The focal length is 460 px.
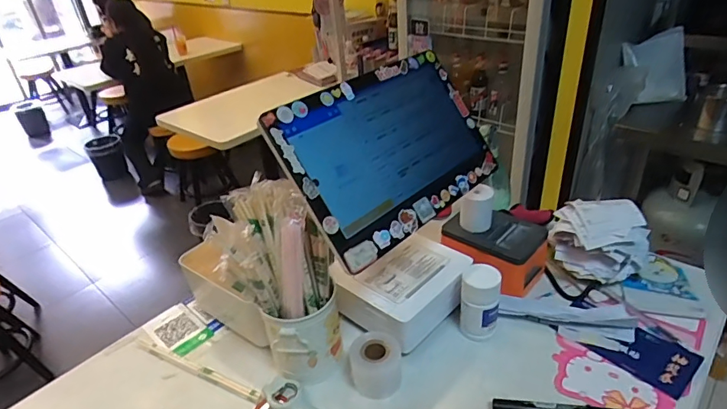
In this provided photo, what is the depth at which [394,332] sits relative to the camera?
1.917ft

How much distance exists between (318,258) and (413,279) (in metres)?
0.149

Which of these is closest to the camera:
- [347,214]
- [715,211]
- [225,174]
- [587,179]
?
[347,214]

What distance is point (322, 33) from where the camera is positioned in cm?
212.9

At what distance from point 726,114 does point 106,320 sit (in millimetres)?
2540

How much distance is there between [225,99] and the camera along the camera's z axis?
2.338 meters

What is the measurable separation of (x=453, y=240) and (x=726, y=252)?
50.02 inches

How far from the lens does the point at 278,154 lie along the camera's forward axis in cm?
45.7

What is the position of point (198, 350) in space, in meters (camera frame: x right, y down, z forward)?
(-0.226, 0.200, 0.631)

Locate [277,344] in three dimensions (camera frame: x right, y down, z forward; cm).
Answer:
(-9.9, 16.1, 53.1)

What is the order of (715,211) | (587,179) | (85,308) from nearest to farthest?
(715,211), (587,179), (85,308)

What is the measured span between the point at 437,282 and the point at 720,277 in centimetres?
132.4

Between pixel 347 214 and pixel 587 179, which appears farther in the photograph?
pixel 587 179

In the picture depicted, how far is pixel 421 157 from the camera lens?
0.561 m

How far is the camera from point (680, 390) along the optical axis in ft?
1.726

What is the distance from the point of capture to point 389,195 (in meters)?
0.511

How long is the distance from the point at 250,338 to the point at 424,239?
284mm

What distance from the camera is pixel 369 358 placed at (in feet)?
1.785

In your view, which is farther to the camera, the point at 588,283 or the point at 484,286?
the point at 588,283

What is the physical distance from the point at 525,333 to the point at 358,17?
191.2 centimetres

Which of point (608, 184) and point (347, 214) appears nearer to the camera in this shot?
point (347, 214)

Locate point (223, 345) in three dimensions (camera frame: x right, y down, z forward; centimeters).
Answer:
(-19.3, 19.4, 63.4)

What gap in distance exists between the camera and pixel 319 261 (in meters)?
0.541
